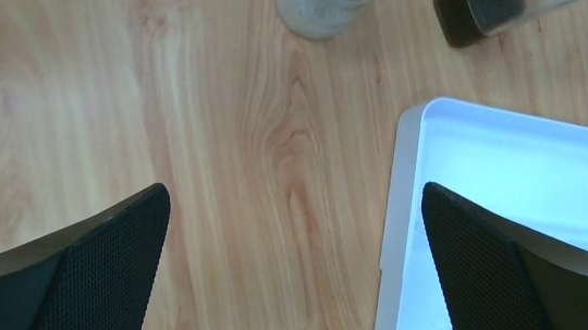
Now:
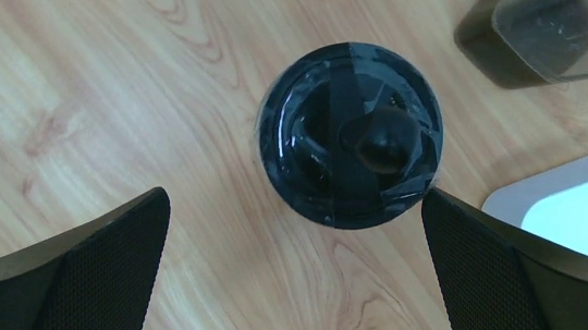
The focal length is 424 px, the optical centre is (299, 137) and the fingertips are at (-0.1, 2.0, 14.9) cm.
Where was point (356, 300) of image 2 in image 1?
[291, 126]
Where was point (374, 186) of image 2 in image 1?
out of view
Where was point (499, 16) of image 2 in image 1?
out of view
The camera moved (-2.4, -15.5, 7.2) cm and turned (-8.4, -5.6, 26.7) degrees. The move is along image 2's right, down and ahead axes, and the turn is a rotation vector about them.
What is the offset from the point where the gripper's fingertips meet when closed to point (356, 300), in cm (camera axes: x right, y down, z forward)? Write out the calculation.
Same point in image 1: (291, 126)
Lens distortion: small
With the camera's turn undone = (291, 126) rotated by (8.4, 5.6, -26.7) degrees = (313, 61)
Shift in y = 61 − 300 = -239 px
Pixels from centre = 61 − 137 = -76 px
Depth = (focal length × move down − pixels from centre × move ahead) / shift = (424 × (-15.5) − (-76) × 7.2) / (-239) = (-6572 − (-547.2)) / (-239) = -6024.8 / (-239) = 25.2 cm
Right of the camera = (x − centre x) × depth / focal length = (356 − 299) × 25.2 / 424 = 3.4 cm
Down from the camera = (y − centre y) × depth / focal length = (300 − 137) × 25.2 / 424 = 9.7 cm
Offset = (right, down, depth) − fingertips = (3.4, 9.7, 25.2) − (-0.1, 2.0, 14.9) = (3.5, 7.7, 10.3) cm
Between the fingers? no
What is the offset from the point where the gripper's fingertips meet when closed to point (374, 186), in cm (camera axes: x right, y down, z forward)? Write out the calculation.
Same point in image 1: out of view, so can't triangulate
Depth by eye ≈ 13.5 cm
Right of the camera = (x − centre x) × depth / focal length = (374 − 299) × 13.5 / 424 = 2.4 cm
Down from the camera = (y − centre y) × depth / focal length = (186 − 137) × 13.5 / 424 = 1.6 cm
Offset = (right, down, depth) − fingertips = (2.4, 1.6, 13.5) − (-0.1, 2.0, 14.9) = (2.5, -0.4, -1.4) cm
Between the fingers? maybe
